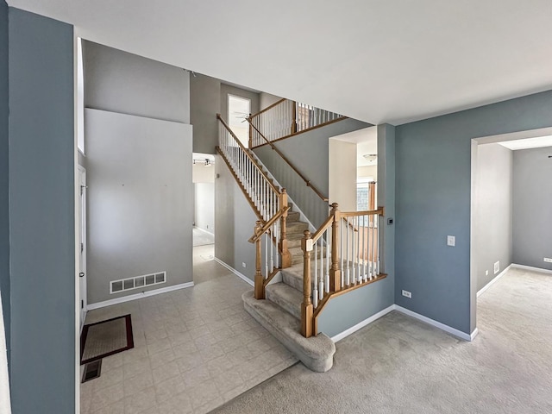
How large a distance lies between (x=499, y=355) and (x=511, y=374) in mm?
288

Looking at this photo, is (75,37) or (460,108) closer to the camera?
(75,37)

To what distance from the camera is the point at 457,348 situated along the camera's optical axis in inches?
98.4

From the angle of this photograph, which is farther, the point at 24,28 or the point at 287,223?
the point at 287,223

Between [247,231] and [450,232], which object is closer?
[450,232]

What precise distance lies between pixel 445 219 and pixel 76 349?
3567 millimetres

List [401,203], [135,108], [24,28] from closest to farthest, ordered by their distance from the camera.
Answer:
[24,28] < [401,203] < [135,108]

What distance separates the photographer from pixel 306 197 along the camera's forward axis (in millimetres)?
4512

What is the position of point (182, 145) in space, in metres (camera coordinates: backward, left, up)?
(-4.12, 1.66, 1.10)

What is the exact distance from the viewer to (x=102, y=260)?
3492 millimetres

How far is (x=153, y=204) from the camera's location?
3.91 meters

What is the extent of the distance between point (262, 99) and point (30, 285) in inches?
286

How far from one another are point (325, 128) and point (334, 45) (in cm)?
261

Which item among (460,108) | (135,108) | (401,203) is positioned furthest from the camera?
(135,108)

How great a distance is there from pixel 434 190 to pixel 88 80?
5148mm

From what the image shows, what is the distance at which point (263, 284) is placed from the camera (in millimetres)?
3252

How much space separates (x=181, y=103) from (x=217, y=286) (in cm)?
339

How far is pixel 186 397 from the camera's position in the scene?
1902 mm

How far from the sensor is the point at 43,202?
3.85 feet

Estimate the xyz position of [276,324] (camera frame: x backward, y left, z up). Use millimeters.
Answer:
(-2619, -5, -1328)

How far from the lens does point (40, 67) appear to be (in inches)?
46.1

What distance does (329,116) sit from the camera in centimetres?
405

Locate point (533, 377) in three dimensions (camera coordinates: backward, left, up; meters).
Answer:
(-2.08, -2.30, -1.52)
